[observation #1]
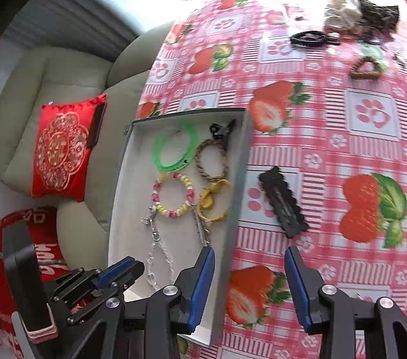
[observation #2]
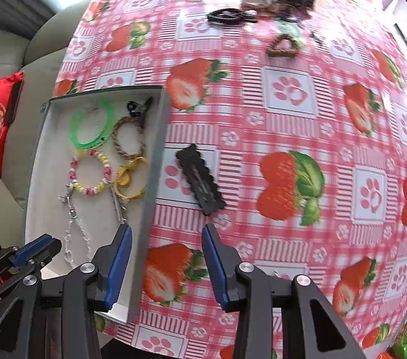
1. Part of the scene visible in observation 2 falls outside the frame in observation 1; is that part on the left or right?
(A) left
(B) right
B
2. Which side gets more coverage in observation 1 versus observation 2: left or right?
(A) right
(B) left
B
